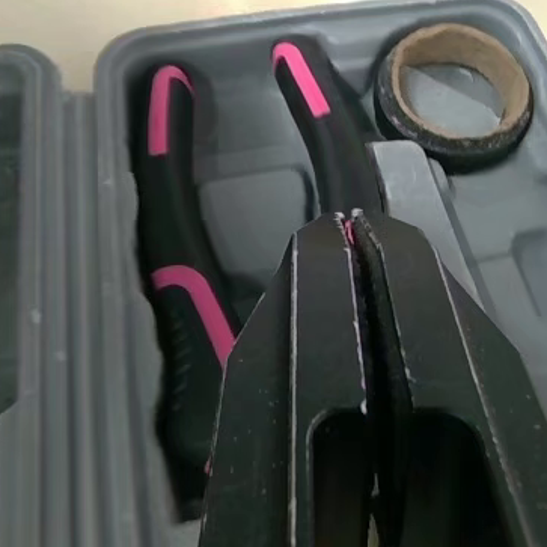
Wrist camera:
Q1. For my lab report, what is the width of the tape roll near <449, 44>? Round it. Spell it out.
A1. Four centimetres

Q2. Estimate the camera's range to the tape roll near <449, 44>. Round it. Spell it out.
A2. Sixteen centimetres

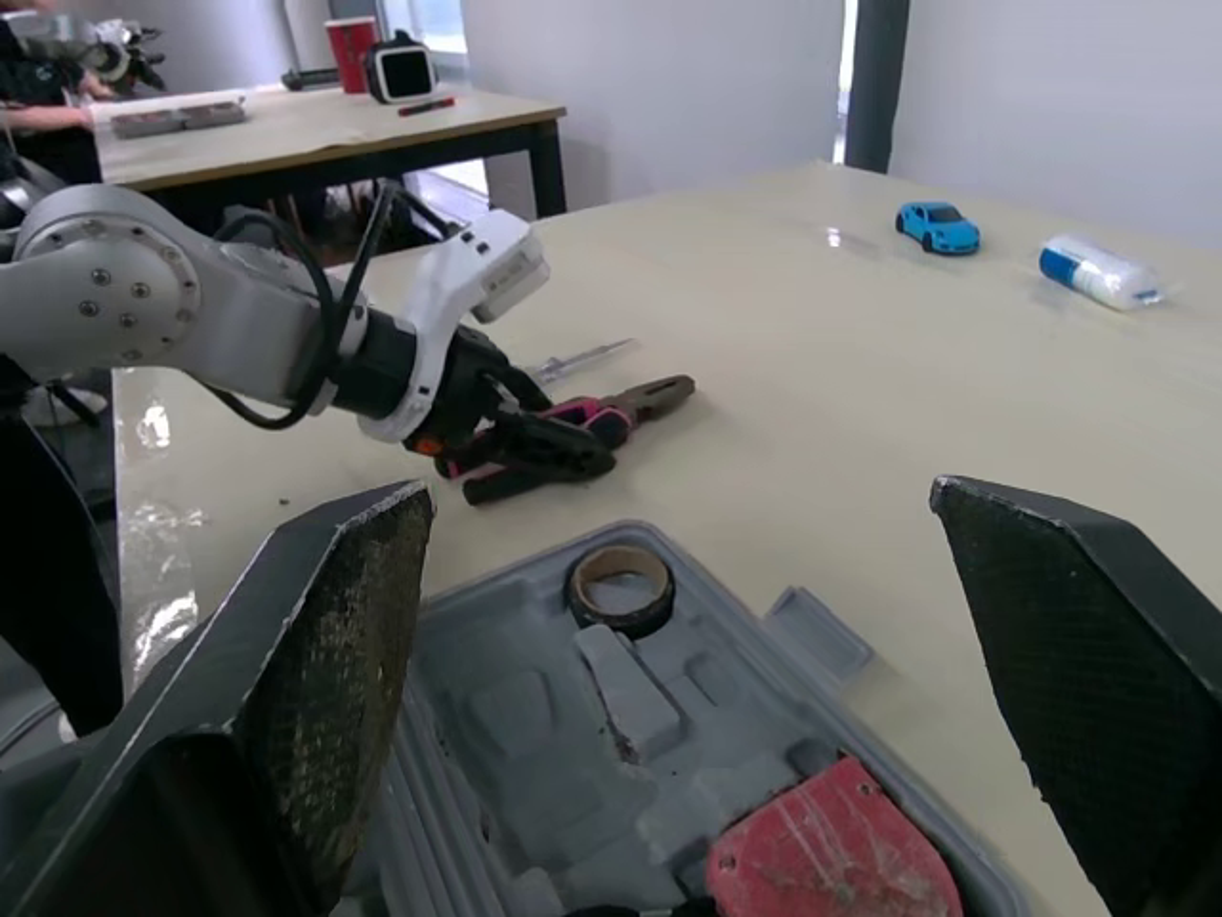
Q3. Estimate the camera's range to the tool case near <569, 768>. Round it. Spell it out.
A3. Twenty-three centimetres

